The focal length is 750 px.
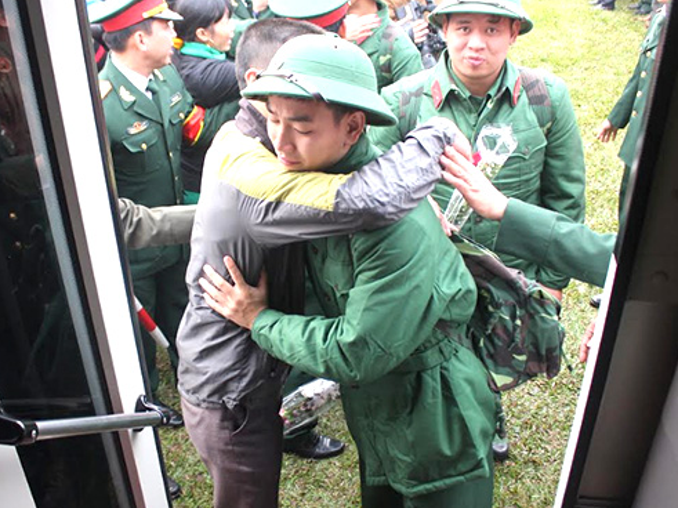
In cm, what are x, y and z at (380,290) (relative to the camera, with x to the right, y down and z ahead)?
(9, 8, 173)

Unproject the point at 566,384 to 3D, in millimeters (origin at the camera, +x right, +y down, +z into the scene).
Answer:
(1115, 640, 3733)

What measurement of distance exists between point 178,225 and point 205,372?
0.73 meters

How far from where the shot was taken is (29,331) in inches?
59.0

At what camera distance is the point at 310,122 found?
66.0 inches

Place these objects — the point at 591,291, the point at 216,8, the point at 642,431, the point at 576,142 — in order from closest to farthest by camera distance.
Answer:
the point at 642,431, the point at 576,142, the point at 216,8, the point at 591,291

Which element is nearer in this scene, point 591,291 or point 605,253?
point 605,253

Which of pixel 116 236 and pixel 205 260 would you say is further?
pixel 205 260

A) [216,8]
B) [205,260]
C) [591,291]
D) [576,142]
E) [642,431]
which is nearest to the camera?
[642,431]

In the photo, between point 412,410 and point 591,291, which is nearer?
point 412,410

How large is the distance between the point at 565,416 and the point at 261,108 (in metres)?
2.34

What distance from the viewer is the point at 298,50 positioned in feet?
5.55

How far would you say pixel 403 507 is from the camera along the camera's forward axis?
224cm

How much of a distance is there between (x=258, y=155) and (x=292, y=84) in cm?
23

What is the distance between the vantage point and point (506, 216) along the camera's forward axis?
2.17 metres

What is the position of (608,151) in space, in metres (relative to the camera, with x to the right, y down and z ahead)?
(2.16, -0.83, 6.15)

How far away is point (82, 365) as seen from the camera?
1645 mm

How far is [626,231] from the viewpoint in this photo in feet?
4.31

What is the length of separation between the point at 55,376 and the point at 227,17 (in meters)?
2.65

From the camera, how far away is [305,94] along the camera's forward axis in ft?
5.28

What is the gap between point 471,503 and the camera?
2161 mm

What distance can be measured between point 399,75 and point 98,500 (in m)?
2.67

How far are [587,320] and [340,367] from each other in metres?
2.80
